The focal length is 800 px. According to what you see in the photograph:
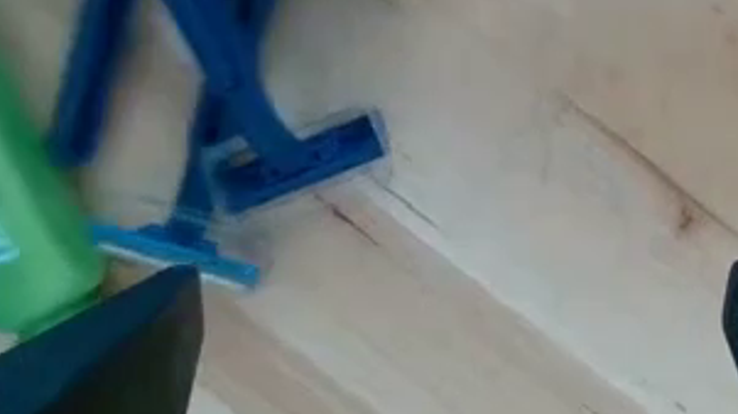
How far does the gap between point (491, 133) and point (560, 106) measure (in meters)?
0.016

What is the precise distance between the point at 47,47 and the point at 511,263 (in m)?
0.123

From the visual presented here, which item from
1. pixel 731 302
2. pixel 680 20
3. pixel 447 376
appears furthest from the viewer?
pixel 447 376

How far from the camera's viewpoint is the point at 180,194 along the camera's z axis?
192 mm

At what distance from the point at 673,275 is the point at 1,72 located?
0.529 feet

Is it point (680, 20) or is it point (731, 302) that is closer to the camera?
point (731, 302)

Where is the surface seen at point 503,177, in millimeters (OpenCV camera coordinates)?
(30, -7, 176)

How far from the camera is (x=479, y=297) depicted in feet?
0.608

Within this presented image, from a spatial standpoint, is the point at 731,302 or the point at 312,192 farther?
the point at 312,192

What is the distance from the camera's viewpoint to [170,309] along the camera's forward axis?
95 millimetres

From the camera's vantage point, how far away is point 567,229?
0.574 feet

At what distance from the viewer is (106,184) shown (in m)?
0.202

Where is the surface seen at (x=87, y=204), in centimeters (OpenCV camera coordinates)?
(-7.1, -0.1, 20.5)

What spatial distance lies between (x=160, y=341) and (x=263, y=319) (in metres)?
0.110

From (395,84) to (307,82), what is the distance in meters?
0.021

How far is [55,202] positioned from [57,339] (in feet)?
0.388

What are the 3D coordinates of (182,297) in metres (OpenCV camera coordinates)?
(-0.023, 0.011, 0.100)

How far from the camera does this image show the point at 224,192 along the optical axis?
0.184m

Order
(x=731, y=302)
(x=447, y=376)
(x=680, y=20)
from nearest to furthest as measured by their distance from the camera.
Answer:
(x=731, y=302)
(x=680, y=20)
(x=447, y=376)

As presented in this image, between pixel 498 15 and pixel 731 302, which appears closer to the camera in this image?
pixel 731 302

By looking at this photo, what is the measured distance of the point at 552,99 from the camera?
16.8 cm

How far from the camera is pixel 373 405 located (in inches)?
7.92

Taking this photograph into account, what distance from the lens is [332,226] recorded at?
190 millimetres
